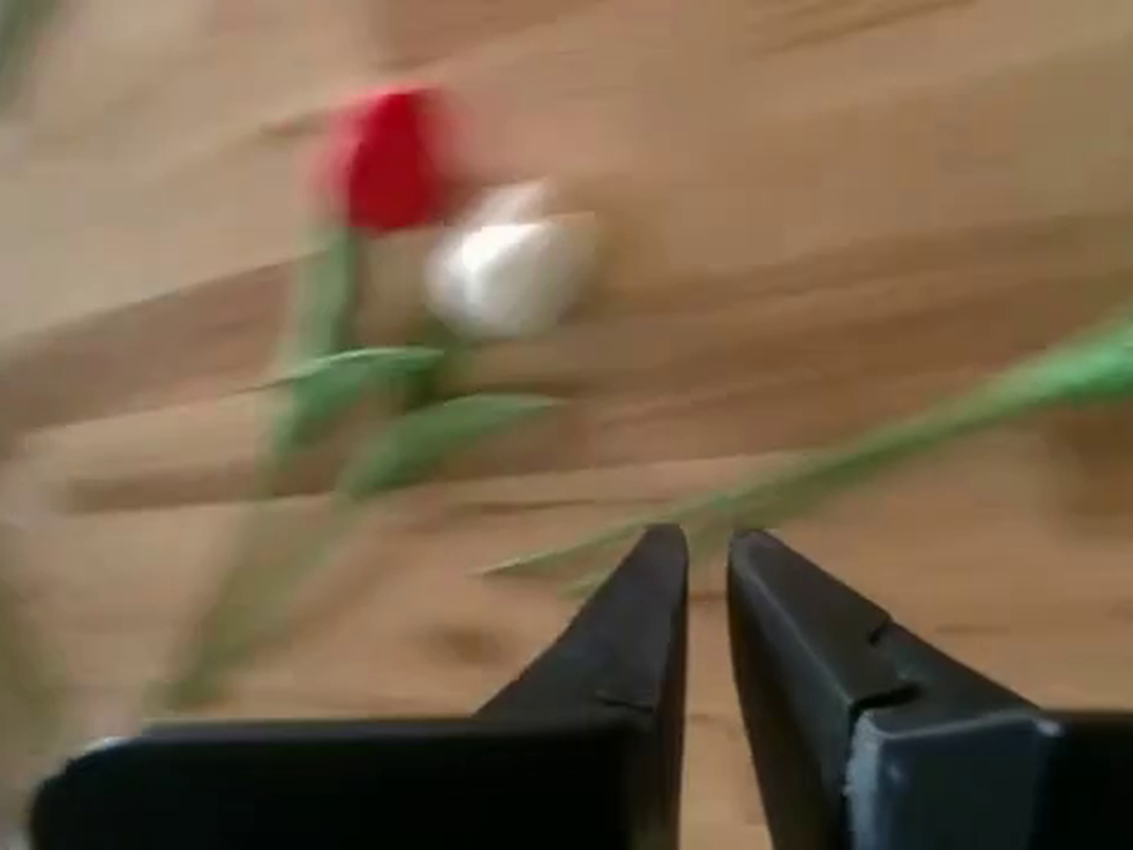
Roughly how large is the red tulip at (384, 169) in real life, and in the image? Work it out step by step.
True span ≈ 3.9 cm
Opposite edges: (378, 92), (390, 230)
Apparent span = √((390 - 378)² + (230 - 92)²) = 139 px
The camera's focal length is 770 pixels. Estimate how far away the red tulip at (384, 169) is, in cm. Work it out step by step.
Distance from the camera = focal length × true span / apparent span = 770 × 3.9 / 139 = 21.6 cm
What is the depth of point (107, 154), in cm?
28.9
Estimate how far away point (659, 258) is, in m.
0.221
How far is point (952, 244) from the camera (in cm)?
19.2
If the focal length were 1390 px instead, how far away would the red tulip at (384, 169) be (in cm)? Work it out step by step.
Distance from the camera = focal length × true span / apparent span = 1390 × 3.9 / 139 = 39.0 cm
